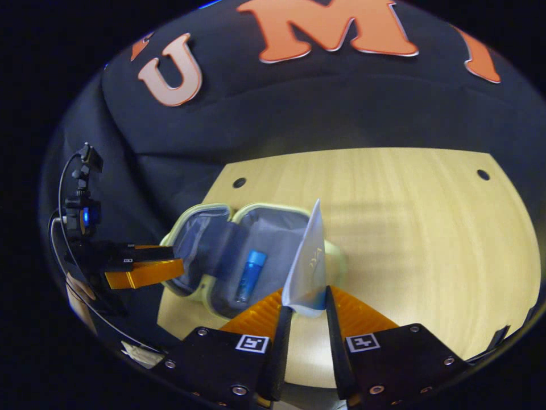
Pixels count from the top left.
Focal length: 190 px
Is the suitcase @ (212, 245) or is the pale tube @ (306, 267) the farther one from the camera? The suitcase, by depth.
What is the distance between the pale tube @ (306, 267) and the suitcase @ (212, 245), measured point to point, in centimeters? 36.0 cm
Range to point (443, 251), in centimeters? About 24.4 cm from the camera.
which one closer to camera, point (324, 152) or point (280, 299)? It looks like point (280, 299) is nearer.
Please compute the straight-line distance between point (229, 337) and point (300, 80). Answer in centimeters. 51.0 cm
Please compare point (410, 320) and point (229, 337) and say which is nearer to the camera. Should be point (229, 337).
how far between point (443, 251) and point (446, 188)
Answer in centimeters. roughly 21.4 cm
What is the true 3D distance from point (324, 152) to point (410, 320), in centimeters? About 61.4 cm.
